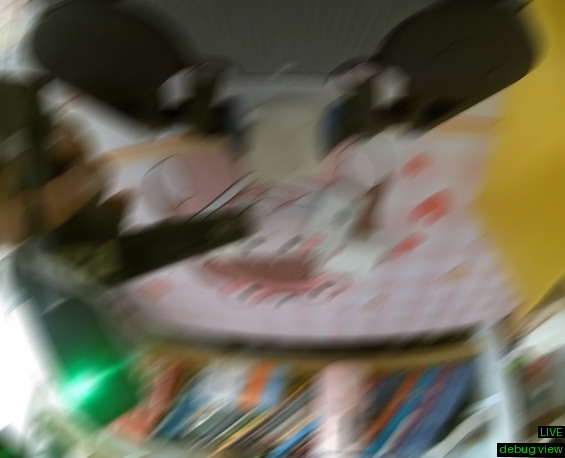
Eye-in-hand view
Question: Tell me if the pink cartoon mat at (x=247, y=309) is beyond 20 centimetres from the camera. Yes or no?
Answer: yes

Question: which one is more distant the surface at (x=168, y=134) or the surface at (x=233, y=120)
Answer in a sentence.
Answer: The surface at (x=168, y=134) is deeper.

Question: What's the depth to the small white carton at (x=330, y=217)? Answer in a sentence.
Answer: The depth is 19.5 centimetres.

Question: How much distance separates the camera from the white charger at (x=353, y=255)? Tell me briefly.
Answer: 21.7 centimetres.

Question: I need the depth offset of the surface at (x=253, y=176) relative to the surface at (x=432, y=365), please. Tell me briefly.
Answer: Roughly -25.0 centimetres.

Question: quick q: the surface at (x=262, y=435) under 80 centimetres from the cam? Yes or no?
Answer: yes

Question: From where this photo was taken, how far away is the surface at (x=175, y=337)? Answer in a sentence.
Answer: It's roughly 47.4 centimetres from the lens.

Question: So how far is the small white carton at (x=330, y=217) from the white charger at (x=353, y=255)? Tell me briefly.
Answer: 4.6 centimetres

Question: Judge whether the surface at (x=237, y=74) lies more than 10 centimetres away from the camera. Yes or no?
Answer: no

